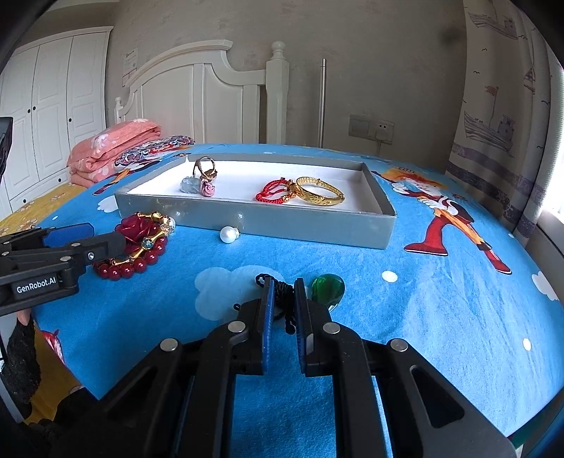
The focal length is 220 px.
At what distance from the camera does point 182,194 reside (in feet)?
0.858

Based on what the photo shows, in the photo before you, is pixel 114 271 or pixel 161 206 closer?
pixel 114 271

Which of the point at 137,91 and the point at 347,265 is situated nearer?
the point at 347,265

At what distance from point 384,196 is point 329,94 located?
74.4cm

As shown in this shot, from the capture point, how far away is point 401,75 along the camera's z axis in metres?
0.565

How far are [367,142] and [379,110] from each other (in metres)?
0.144

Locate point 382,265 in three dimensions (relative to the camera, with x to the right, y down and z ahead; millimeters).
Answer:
(78, 26, 158)

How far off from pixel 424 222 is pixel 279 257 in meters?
0.182

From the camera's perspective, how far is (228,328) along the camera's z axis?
75 millimetres

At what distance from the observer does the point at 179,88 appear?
0.911m

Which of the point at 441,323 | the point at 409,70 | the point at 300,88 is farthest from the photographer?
the point at 300,88

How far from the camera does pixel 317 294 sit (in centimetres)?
12.9

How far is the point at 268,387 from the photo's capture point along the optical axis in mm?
82

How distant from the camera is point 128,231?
14.5 cm

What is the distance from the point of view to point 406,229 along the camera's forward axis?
8.05 inches

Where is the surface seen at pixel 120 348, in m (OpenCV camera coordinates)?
(-0.095, 0.067, 0.086)

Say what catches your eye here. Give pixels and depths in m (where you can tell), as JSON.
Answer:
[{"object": "red bead bracelet", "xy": [130, 266]}, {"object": "gold bangle", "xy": [319, 190]}, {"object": "pearl", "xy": [227, 234], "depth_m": 0.173}, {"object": "grey tray", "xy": [257, 220], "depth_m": 0.179}, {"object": "green pendant", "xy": [328, 289], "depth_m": 0.131}]

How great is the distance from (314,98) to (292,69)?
0.551 feet
